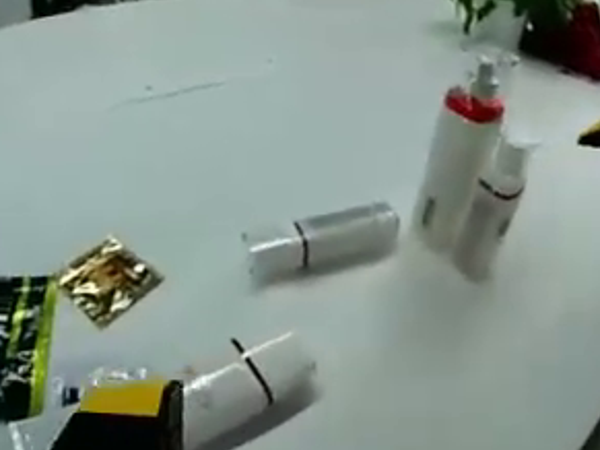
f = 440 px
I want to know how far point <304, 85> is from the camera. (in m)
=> Depth: 0.606 metres.
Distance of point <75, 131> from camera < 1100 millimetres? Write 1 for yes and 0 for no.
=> 1
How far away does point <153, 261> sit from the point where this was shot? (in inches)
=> It's about 12.8 inches away.
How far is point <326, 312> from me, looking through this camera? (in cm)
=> Estimated at 30.2 centimetres.
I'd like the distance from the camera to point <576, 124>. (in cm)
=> The camera is 61.4 centimetres from point <576, 124>.
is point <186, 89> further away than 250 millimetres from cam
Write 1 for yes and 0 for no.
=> 1
